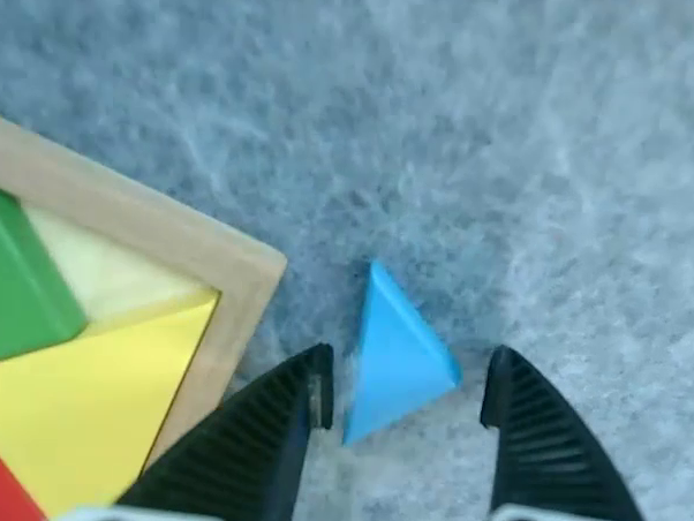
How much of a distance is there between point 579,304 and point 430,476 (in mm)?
61

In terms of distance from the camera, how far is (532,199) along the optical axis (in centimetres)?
10.8

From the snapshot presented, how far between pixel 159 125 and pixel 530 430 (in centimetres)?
9.3

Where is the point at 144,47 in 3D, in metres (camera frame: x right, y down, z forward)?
(-0.038, -0.041, 0.101)

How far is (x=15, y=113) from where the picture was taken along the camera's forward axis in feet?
0.354

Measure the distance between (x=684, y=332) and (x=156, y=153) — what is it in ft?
0.406

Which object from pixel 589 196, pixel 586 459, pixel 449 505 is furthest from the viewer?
pixel 449 505

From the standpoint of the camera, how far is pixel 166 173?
4.37 inches

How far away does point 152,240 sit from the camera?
4.23 inches

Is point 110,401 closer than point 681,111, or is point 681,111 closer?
point 681,111

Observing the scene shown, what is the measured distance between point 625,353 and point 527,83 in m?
0.068

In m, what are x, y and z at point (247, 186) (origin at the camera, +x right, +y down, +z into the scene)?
(-0.021, -0.016, 0.111)

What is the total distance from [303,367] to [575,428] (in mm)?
55

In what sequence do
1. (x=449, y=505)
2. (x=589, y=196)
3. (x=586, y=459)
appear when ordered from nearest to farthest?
1. (x=586, y=459)
2. (x=589, y=196)
3. (x=449, y=505)

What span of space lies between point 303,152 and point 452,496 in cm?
10.1

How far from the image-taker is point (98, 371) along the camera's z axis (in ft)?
0.393

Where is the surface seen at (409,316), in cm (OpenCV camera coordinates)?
(1.3, 1.2, 11.0)

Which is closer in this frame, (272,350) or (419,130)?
(419,130)

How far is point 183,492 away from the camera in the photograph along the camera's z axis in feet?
0.267

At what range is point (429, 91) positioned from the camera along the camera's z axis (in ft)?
0.331

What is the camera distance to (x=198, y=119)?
10.6 cm

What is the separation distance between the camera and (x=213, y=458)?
8.8cm

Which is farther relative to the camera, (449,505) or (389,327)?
(449,505)
